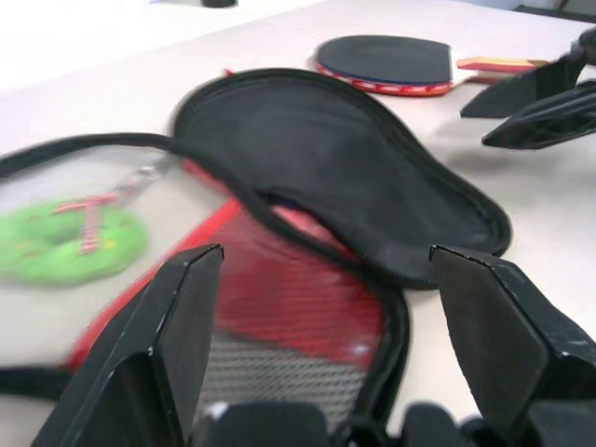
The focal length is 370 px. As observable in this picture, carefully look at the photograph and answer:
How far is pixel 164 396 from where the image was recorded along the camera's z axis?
6.2cm

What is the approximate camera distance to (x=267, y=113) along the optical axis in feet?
0.94

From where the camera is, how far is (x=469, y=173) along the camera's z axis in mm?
264

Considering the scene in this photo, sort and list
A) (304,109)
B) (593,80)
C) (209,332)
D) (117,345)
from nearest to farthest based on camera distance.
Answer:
(117,345) < (209,332) < (593,80) < (304,109)

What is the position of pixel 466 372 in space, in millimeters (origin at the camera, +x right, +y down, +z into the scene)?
(38, 33, 83)

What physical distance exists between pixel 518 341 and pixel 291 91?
0.28 metres

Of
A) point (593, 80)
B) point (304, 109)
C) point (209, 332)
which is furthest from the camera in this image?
point (304, 109)

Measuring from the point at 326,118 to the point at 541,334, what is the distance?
0.829 feet

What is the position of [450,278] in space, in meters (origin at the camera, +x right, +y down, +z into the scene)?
(0.039, 0.014, 0.093)

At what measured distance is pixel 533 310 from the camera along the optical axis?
6.5cm

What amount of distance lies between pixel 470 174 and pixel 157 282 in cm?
24.8

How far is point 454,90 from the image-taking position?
14.50 inches

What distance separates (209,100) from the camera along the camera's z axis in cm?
28.7

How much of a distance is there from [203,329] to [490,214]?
0.20m

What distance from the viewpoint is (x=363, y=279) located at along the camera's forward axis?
0.17m

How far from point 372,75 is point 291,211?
21.8 centimetres

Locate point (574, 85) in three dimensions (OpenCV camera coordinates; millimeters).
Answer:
(179, -92, 234)

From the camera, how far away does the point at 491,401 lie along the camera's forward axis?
0.239ft

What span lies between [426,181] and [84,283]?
205mm

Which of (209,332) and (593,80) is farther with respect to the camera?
(593,80)

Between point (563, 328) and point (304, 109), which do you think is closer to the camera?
point (563, 328)

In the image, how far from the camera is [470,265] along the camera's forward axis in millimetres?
83
